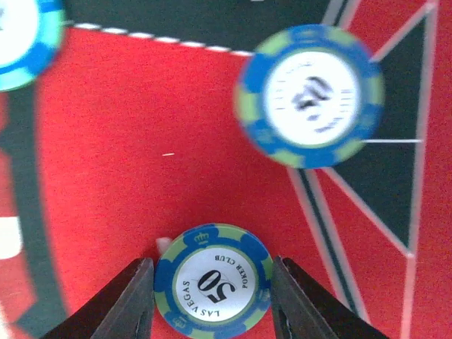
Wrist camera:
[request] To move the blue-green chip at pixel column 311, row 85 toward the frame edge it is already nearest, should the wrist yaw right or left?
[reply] left
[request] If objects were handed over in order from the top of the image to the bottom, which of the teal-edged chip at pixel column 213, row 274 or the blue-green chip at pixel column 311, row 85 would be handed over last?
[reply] the teal-edged chip
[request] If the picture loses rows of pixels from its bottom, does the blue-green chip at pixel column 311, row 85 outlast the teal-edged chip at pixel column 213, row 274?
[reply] yes
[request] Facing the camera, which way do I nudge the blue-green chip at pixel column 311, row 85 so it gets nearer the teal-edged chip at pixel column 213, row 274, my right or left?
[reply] right
